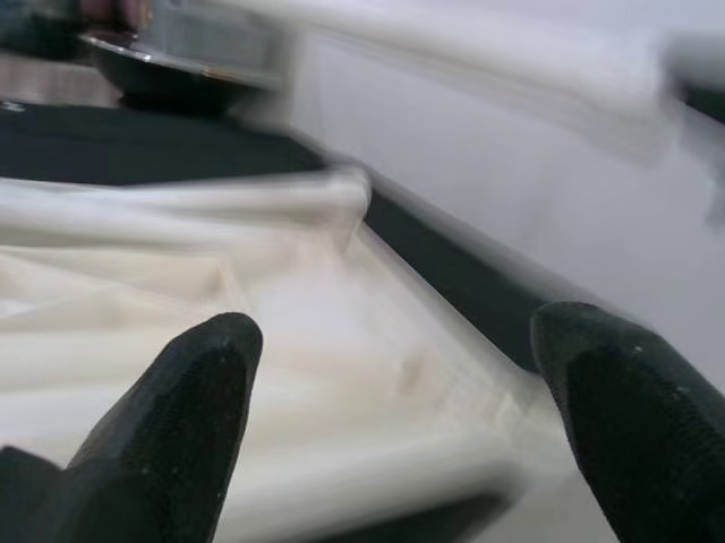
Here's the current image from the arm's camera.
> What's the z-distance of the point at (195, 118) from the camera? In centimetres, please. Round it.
It's 85 centimetres away.
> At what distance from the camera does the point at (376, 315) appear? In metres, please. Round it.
It's about 0.37 metres away.
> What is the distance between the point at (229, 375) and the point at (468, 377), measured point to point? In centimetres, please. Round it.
25 centimetres or so.
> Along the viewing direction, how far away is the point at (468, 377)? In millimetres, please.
306 millimetres from the camera.
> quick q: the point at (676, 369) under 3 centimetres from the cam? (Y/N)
N
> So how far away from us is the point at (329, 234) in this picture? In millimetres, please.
About 449 millimetres from the camera.
